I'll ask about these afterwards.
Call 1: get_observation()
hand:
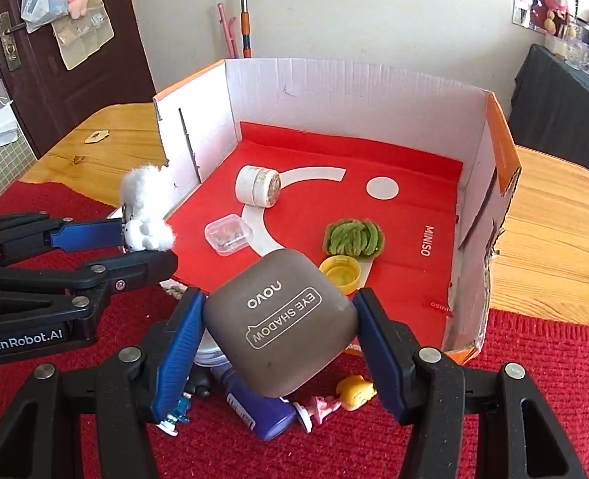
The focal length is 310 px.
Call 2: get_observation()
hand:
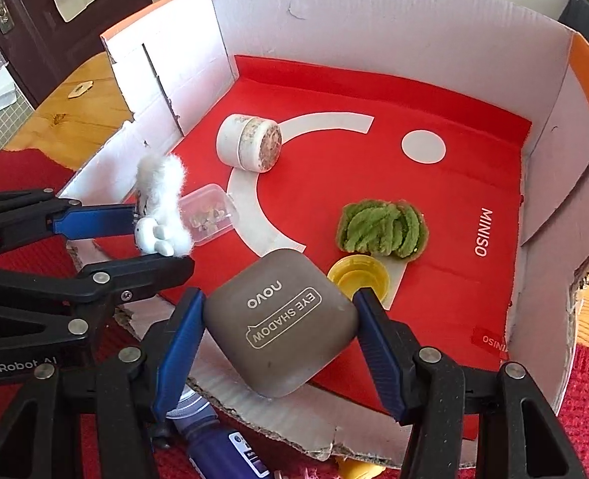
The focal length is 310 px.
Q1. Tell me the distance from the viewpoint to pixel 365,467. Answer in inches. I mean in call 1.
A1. 5.7in

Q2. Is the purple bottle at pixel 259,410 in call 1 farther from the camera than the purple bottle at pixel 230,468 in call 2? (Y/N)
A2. Y

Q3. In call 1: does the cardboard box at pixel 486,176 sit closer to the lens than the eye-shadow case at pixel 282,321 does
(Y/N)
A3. N

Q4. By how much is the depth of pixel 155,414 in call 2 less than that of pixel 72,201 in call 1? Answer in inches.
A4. 10.4in

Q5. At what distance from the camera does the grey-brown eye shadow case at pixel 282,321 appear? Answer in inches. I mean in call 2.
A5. 4.2in

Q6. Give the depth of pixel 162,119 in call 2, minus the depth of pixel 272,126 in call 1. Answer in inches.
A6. -4.7in

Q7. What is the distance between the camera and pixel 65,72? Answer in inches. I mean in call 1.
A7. 36.6in

